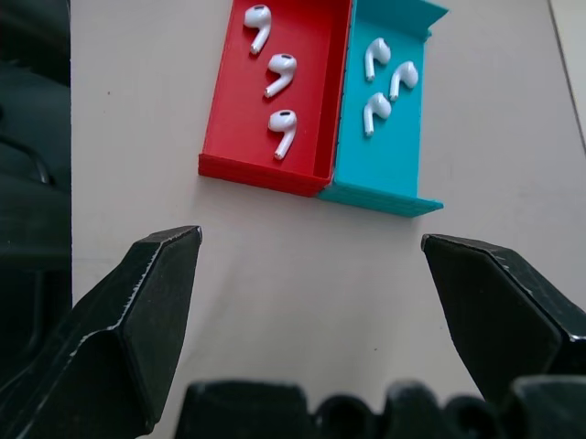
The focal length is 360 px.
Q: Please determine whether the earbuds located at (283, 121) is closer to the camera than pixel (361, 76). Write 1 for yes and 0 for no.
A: 1
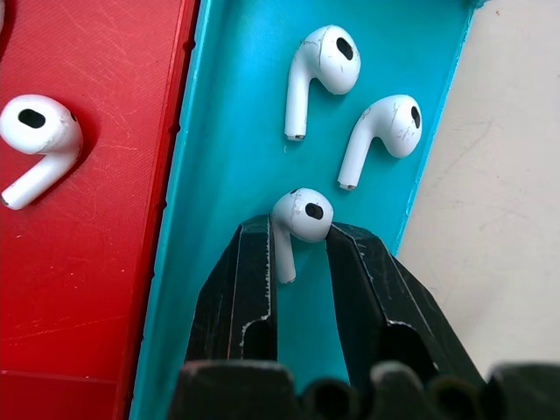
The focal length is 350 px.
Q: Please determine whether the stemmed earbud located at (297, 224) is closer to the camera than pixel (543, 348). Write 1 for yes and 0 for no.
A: 1
